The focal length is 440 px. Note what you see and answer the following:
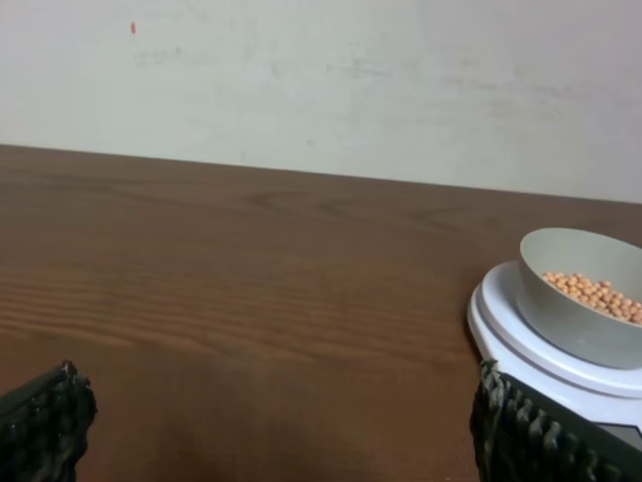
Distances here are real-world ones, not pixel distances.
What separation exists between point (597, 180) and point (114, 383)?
66.7 cm

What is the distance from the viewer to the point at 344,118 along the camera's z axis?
57.8 centimetres

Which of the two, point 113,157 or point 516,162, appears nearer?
point 113,157

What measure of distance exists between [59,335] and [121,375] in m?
0.064

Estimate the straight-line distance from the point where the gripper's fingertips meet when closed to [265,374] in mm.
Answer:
216

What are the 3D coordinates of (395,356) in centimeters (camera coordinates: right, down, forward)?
(5.5, 8.7, 33.3)

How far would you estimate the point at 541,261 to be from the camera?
0.361m

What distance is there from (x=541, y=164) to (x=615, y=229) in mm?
125

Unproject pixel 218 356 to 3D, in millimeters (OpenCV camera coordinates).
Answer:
(-74, 83, 306)

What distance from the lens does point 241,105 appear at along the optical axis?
0.562 metres

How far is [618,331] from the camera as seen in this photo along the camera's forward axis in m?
0.269

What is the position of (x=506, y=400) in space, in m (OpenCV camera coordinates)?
(0.038, 0.033, 0.093)

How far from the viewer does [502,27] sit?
1.742ft

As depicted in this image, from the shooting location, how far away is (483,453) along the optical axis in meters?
0.098

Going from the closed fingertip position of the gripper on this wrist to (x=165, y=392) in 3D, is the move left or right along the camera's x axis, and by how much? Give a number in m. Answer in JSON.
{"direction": "left", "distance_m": 0.093}

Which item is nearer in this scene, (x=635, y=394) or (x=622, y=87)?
(x=635, y=394)

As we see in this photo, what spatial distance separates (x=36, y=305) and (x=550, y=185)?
649mm

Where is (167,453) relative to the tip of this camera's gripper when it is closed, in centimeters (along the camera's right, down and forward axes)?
(-7.9, 8.7, 14.6)

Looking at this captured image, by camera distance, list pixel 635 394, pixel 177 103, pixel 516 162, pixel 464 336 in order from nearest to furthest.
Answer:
pixel 635 394 → pixel 464 336 → pixel 177 103 → pixel 516 162

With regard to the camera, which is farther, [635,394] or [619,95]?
[619,95]

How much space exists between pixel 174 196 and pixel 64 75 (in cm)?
22.3

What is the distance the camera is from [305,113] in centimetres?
57.2

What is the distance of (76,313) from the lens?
32.1 centimetres

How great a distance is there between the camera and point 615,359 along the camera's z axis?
284 millimetres

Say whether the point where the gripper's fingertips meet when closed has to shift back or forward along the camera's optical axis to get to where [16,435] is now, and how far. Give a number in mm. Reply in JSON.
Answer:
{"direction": "back", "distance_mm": 23}

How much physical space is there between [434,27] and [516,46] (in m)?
0.106

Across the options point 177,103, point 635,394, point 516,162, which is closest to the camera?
point 635,394
